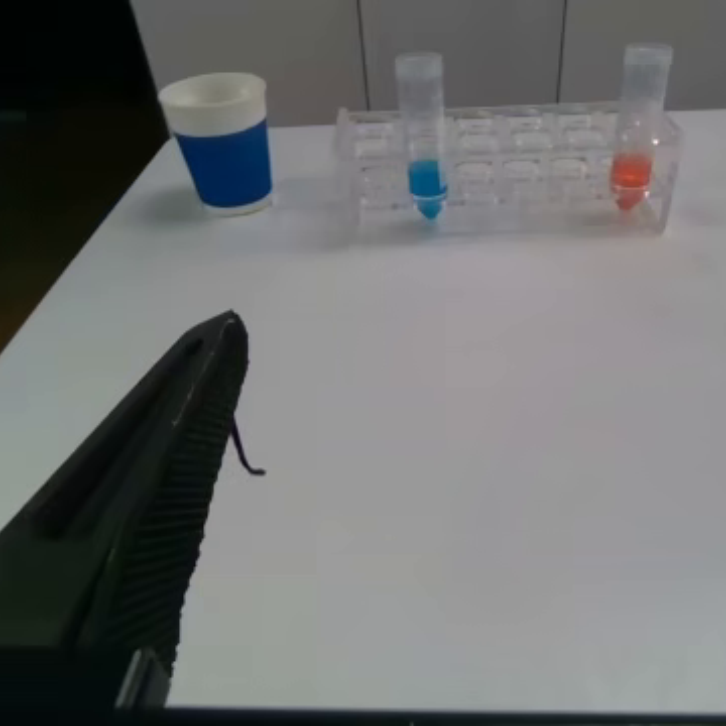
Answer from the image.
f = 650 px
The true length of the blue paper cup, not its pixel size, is 10.8 centimetres.
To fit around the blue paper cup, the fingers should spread 6.3 centimetres.
